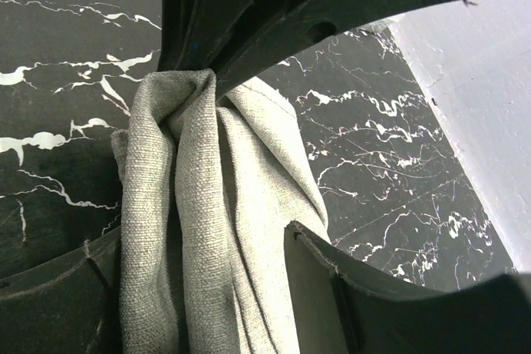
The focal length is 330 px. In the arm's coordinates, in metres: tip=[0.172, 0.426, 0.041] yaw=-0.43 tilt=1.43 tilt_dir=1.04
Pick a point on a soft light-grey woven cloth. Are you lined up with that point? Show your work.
Soft light-grey woven cloth: at (219, 184)
Spot straight below the gripper: (182, 243)
Gap right in the picture ≈ -0.019 m, after correcting for the viewing angle (in raw pixels, the point is right of the landing spot)
Gap up in the picture ≈ -0.001 m
Picture right, in the arm's axes = (cos(yaw), sin(yaw)) = (cos(-0.43), sin(-0.43)) = (0.909, -0.417)
Picture up, in the arm's axes = (-sin(yaw), cos(yaw)) = (0.417, 0.909)
Move = gap right × picture right + gap up × picture up = -0.019 × (0.909, -0.417) + (-0.001) × (0.417, 0.909) = (-0.018, 0.007) m
Goal = tip + move = (0.172, 0.426) + (-0.018, 0.007) = (0.154, 0.433) m
Length of the move = √((-0.018)² + 0.007²) = 0.019 m
Lined up (within 0.02 m)? 0.019 < 0.02, so yes
